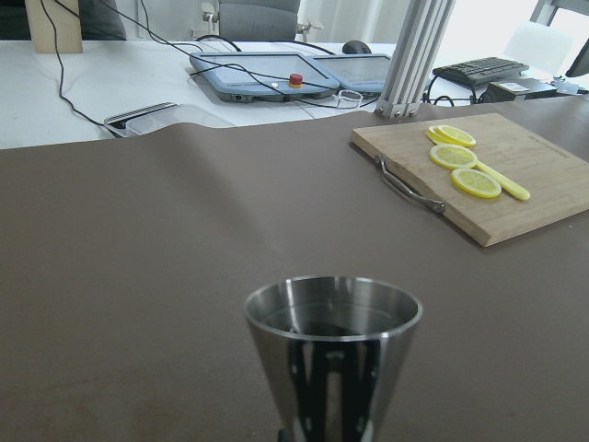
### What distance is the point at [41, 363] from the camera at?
0.265 meters

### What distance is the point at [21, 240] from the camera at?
0.342 meters

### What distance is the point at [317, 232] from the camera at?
0.417 meters

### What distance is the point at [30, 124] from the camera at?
0.684 meters

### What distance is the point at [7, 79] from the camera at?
0.796 meters

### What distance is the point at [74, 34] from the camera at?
0.927 meters

